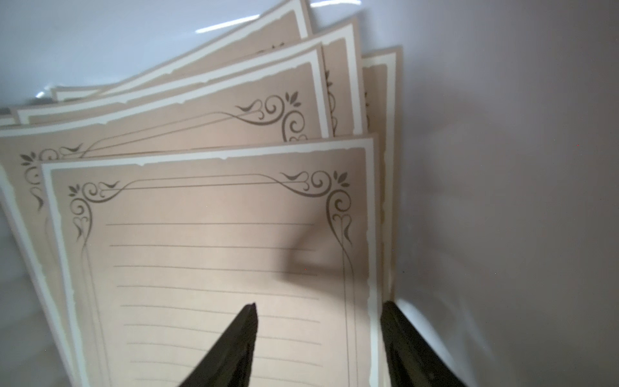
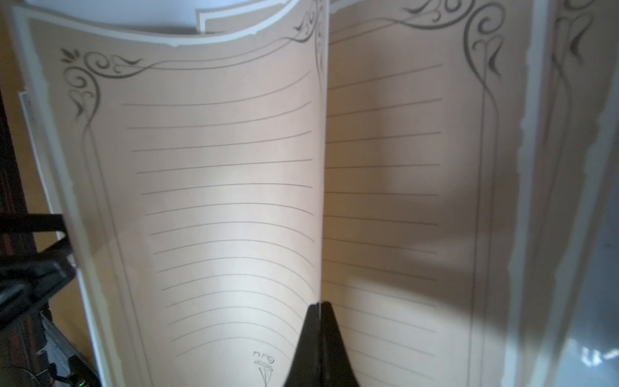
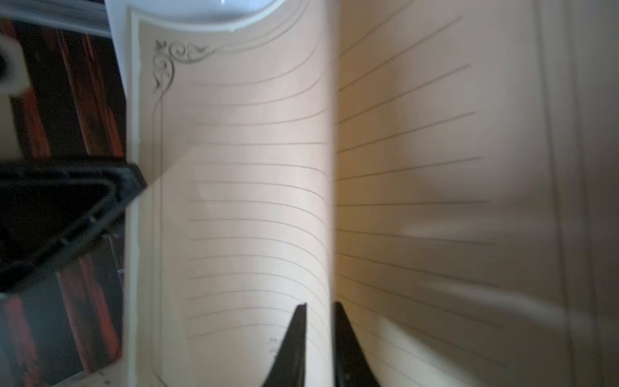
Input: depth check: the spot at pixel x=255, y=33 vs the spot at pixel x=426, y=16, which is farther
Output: The spot at pixel x=255, y=33
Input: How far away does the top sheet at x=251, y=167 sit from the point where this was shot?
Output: Around 13.0 cm
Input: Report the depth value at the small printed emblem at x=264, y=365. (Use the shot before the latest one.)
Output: Around 14.9 cm
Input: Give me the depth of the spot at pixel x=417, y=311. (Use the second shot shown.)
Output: Around 10.1 cm
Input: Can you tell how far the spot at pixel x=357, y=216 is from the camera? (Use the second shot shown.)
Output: Around 10.8 cm
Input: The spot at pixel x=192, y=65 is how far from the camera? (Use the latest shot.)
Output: Around 12.7 cm
